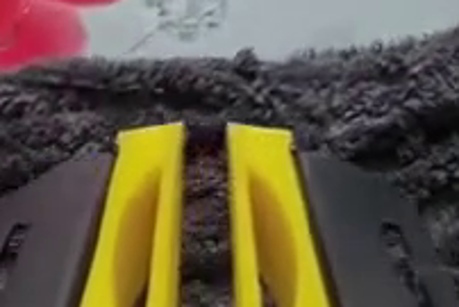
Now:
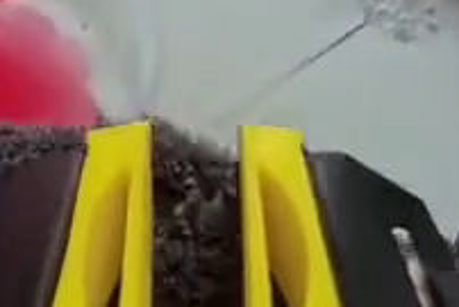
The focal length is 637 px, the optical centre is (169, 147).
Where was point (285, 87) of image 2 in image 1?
out of view
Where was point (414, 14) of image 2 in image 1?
out of view
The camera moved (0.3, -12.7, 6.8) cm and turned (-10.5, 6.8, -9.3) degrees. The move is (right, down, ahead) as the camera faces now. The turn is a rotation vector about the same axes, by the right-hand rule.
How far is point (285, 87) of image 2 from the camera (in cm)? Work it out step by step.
Same point in image 1: out of view, so can't triangulate
Depth ≈ 18.5 cm
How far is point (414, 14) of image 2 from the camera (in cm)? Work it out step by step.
Same point in image 1: out of view, so can't triangulate
Depth ≈ 19.3 cm
